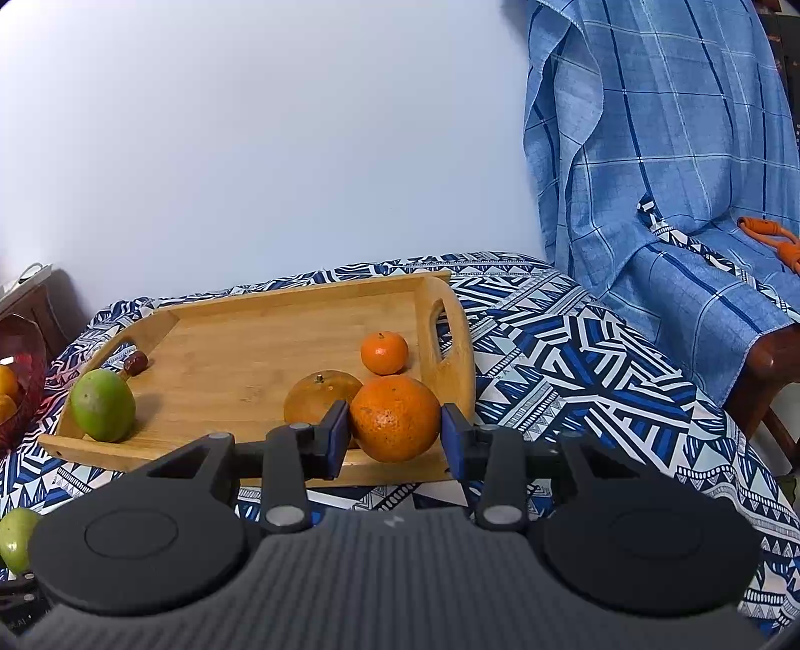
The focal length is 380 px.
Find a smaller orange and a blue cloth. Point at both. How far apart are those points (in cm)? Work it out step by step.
Smaller orange: at (384, 350), depth ≈ 26.8 cm
Blue cloth: at (659, 100), depth ≈ 39.7 cm
Difference across the image ≈ 55.6 cm
Depth difference = 39.7 − 26.8 = 12.9 cm
Total distance = √(difference across the image² + depth difference²) = √(55.6² + 12.9²) = 57.1 cm
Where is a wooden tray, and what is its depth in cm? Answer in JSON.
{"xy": [226, 359], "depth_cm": 32.2}
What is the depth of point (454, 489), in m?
0.191
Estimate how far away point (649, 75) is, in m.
0.386
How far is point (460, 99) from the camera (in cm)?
50.4
